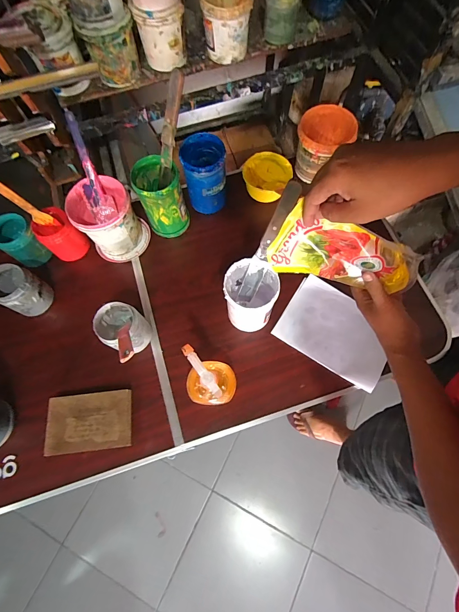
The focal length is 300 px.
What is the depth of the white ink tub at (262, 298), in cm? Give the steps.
Edge pixels: (253, 256), (253, 332)
True span ≈ 14.6 cm
Span in the image = 332 − 256 = 76 px
Distance = focal length × true span ÷ span in the image = 300 × 14.6 ÷ 76 = 57.6 cm
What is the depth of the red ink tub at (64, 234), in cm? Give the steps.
Edge pixels: (44, 209), (85, 255)
True span ≈ 13.8 cm
Span in the image = √((85 − 44)² + (255 − 209)²) = 62 px
Distance = focal length × true span ÷ span in the image = 300 × 13.8 ÷ 62 = 66.8 cm
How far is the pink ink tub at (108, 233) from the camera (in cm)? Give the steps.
Edge pixels: (81, 179), (131, 259)
True span ≈ 20.8 cm
Span in the image = √((131 − 81)² + (259 − 179)²) = 94 px
Distance = focal length × true span ÷ span in the image = 300 × 20.8 ÷ 94 = 66.4 cm
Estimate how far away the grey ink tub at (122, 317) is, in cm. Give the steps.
Edge pixels: (92, 328), (151, 328)
True span ≈ 11.5 cm
Span in the image = 151 − 92 = 59 px
Distance = focal length × true span ÷ span in the image = 300 × 11.5 ÷ 59 = 58.5 cm
